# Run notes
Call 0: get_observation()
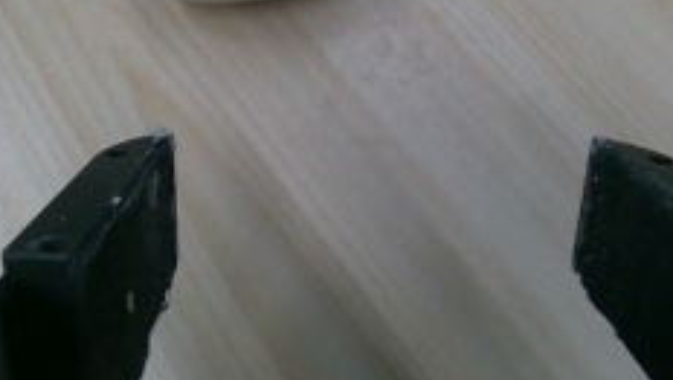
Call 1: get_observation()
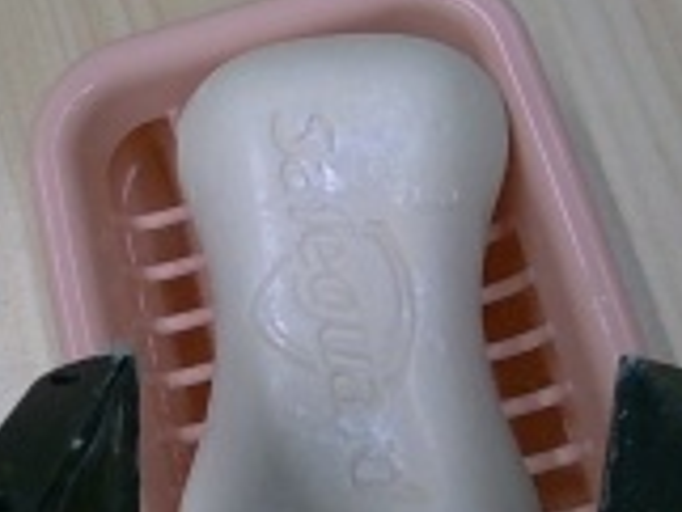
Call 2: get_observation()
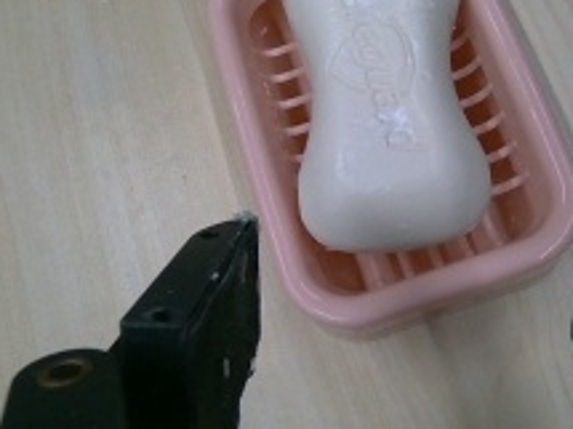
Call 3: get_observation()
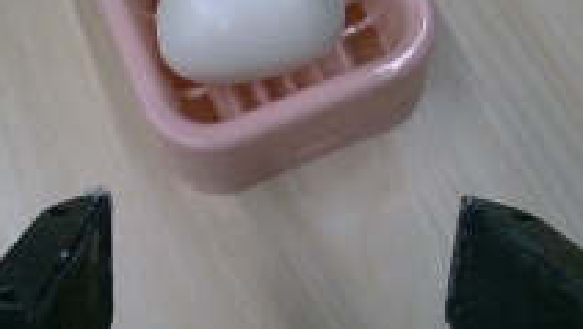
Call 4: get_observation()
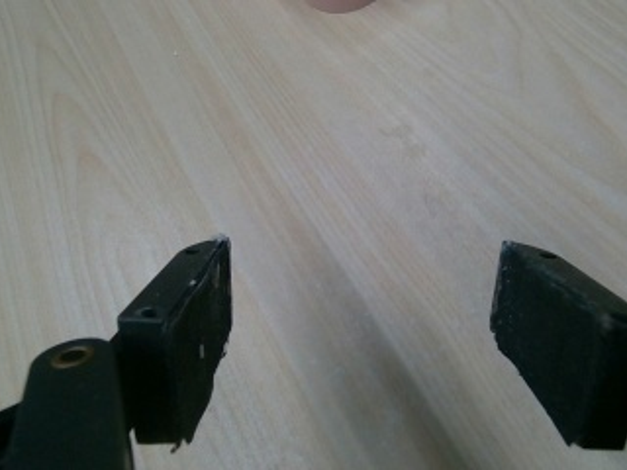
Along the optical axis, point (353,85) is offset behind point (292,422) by 44 mm.
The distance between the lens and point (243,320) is 151 mm.
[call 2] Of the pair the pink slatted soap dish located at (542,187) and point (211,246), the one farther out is the pink slatted soap dish located at (542,187).
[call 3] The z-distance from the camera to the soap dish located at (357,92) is 162 mm.
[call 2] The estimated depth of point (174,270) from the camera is 84 mm.
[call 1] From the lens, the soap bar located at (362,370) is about 120 mm away.
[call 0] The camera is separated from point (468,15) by 152 mm.
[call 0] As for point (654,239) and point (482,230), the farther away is point (482,230).
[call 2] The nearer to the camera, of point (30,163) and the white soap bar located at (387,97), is the white soap bar located at (387,97).
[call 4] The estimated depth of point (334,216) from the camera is 159 mm.
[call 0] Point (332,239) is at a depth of 140 mm.
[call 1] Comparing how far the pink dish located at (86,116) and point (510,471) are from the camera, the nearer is point (510,471).
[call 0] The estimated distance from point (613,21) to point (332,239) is 88 mm.
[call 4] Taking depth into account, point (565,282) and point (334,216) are 93 mm apart.
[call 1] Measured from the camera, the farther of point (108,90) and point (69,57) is point (69,57).
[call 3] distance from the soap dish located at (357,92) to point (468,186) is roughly 49 mm
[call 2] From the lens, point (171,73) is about 220 mm away.
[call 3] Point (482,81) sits 196 mm from the camera.
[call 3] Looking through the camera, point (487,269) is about 91 mm away.
